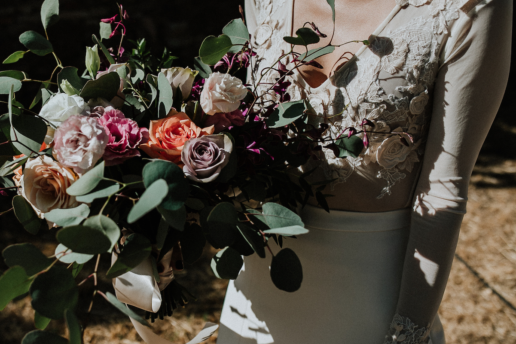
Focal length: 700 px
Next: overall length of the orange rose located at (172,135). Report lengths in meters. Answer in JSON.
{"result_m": 0.08}
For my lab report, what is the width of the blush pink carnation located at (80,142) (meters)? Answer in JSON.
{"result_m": 0.06}
